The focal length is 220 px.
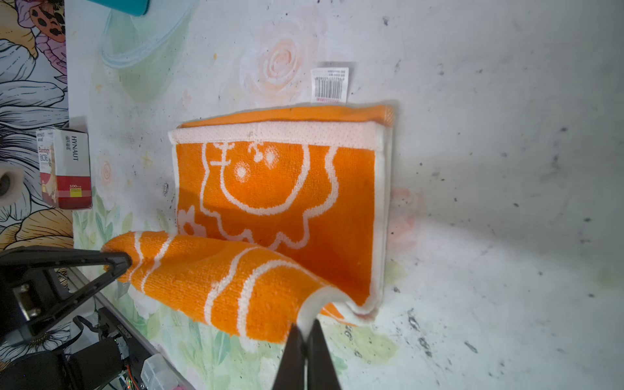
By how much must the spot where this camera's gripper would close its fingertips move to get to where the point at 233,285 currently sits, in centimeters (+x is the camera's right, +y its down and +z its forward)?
(-4.1, -0.8, 3.3)

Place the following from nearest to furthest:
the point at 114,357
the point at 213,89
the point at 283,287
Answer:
1. the point at 283,287
2. the point at 213,89
3. the point at 114,357

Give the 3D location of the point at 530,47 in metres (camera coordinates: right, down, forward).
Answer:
(0.117, -0.078, 0.114)

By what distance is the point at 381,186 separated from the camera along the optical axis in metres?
0.149

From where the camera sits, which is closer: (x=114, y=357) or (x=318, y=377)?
(x=318, y=377)

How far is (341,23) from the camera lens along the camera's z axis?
0.161 metres

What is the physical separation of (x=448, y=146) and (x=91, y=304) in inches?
26.34

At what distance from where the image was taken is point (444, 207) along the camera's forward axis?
5.45 inches

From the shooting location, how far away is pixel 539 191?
0.117 m

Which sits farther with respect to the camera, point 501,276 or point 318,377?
point 501,276

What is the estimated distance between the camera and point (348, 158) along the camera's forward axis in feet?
0.520

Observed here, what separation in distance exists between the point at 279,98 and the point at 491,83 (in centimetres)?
14.7

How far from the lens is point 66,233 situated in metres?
0.523

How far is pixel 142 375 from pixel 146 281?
25.3 cm

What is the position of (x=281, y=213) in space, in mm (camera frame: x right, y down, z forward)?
(-22, 6, 193)

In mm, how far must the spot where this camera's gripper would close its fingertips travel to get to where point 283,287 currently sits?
24

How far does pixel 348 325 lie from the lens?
178 millimetres

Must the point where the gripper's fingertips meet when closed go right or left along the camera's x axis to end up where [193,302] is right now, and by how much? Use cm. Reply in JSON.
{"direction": "left", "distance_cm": 7.2}

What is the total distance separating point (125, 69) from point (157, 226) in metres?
0.222

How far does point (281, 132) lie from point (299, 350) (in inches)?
6.03

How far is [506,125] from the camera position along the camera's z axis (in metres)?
0.121

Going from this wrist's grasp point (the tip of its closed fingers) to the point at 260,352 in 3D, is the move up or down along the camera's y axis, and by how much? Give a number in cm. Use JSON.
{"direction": "down", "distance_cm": 9.3}

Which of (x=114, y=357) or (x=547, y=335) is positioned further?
(x=114, y=357)

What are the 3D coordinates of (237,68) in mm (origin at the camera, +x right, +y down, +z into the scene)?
(-67, -126, 214)

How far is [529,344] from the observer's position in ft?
0.406

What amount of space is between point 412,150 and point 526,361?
0.132m

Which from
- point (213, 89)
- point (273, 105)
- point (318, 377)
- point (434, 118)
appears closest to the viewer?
point (318, 377)
